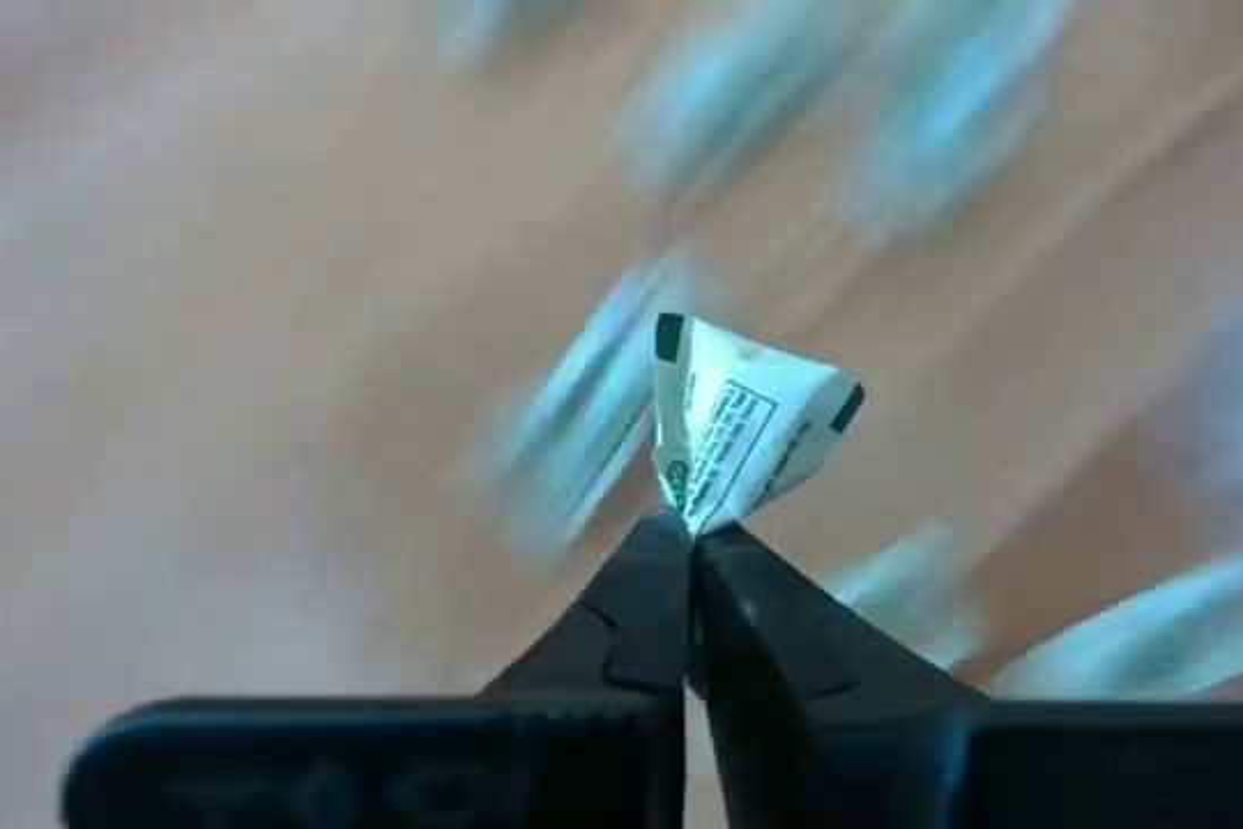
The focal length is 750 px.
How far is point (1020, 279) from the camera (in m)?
0.199
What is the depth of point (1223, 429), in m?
0.200
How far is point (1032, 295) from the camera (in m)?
0.199
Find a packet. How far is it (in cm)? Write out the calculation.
Pixel: (756, 404)
Edge pixels: (701, 532), (765, 347)
Apparent span = √((765 - 701)² + (532 - 347)²) = 196 px
Physical span ≈ 2.8 cm
Distance = focal length · physical span / apparent span = 750 · 2.8 / 196 = 10.7 cm
